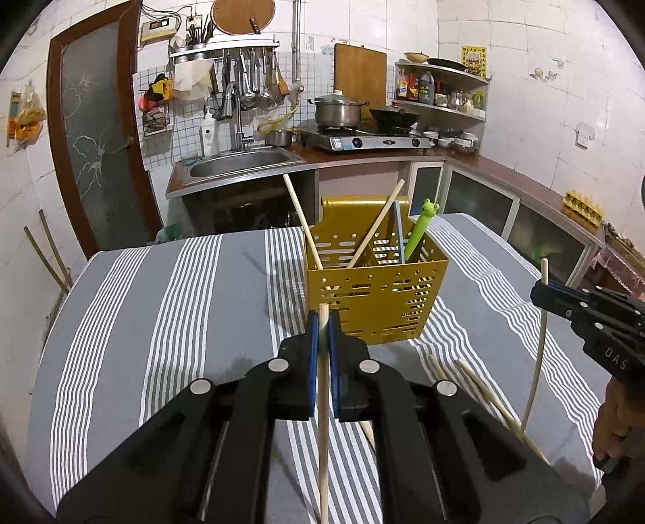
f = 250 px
From the camera, how far is pixel (153, 364)? [centimeters] No need to be exact. Say it as you would aloud.
Twenty-five centimetres.
Which is closer: pixel (514, 386), pixel (510, 302)?
Pixel (514, 386).
How far do you reckon pixel (127, 212) is from pixel (510, 302)? [centimeters] No need to be exact. Say it as you would aloud.
One hundred seventy-seven centimetres.
Straight-line distance, pixel (460, 283) to pixel (304, 45)? [centimeters] No need to be exact. Say it as you would aloud.
One hundred fifty-five centimetres.
If you stretched a string from pixel (153, 364) straight to pixel (514, 386), how long would it be? [centimeters] No need to be exact. Say it as you would aloud.
Forty-eight centimetres.
Nearer to camera: pixel (304, 45), or pixel (460, 283)?
Pixel (460, 283).
distance from camera to pixel (127, 212)? [centimeters] No need to be exact. Say it as you would aloud.
One hundred seventeen centimetres.
Please report the distance between the lens and pixel (458, 381). [centimeters] No need to be exact. Say it as you would aloud.
Twenty-five centimetres.
